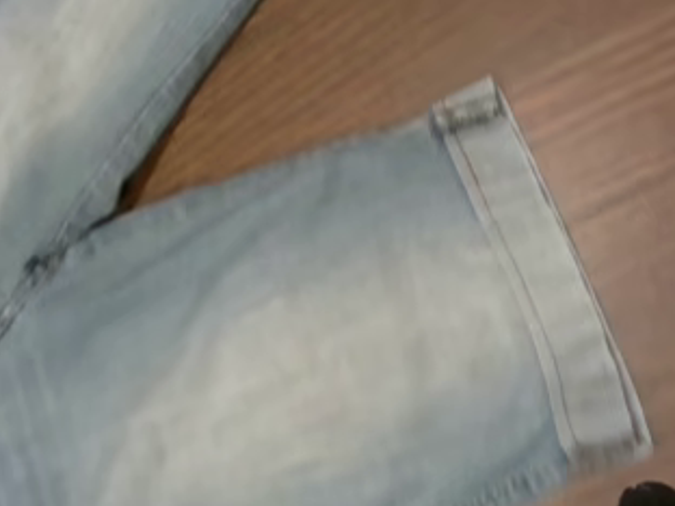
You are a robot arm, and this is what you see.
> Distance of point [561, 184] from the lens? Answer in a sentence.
That's 35.6 cm.
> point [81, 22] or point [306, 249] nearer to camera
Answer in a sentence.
The closer one is point [306, 249].
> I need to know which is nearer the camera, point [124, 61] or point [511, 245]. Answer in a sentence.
Point [511, 245] is nearer the lens.
